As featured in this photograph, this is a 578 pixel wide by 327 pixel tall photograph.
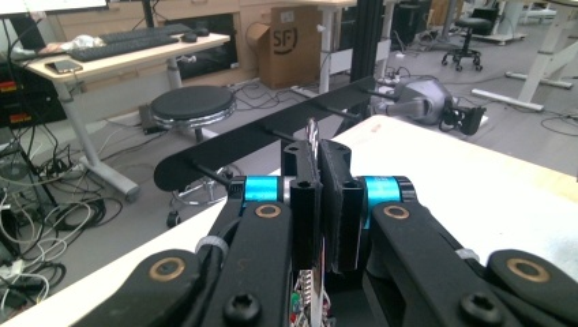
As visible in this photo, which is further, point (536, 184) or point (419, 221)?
point (536, 184)

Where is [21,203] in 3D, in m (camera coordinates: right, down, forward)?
(-1.136, 0.170, 1.245)

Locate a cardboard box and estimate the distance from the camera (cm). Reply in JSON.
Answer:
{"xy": [289, 44], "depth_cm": 251.7}

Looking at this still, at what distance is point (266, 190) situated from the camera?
0.291 ft

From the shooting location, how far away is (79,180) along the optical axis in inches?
61.41

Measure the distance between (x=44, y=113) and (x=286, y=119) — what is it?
2564mm

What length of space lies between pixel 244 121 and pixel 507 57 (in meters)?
3.24

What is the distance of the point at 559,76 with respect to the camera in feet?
8.93

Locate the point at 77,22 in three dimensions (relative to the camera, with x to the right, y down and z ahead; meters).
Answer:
(-1.339, -0.891, 1.852)

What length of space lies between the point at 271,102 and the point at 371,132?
188.1 cm

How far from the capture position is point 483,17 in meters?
3.91

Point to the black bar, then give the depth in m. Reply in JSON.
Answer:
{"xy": [273, 134], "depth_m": 0.226}

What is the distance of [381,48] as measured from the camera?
8.082 ft

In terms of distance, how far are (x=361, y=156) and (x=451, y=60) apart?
3.52 metres

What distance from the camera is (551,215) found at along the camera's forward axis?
40.3 centimetres

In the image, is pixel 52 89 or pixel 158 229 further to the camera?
pixel 52 89

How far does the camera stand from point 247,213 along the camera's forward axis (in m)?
0.07

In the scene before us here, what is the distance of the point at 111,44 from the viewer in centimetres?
130.2
